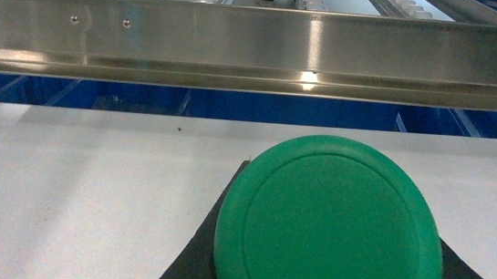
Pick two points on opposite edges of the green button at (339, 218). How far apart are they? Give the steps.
Physical size ~ 3.9 cm
Edges: (218, 218), (433, 218)
Size in the image = 433 - 218 = 215 px
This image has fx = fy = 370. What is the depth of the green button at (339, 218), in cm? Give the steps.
Depth = focal length * physical size / size in the image = 370 * 3.9 / 215 = 6.7 cm
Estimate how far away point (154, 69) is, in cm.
41.1
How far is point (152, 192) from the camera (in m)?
0.386
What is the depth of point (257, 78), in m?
0.414
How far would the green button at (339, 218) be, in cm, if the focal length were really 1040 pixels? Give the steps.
Depth = focal length * physical size / size in the image = 1040 * 3.9 / 215 = 18.9 cm
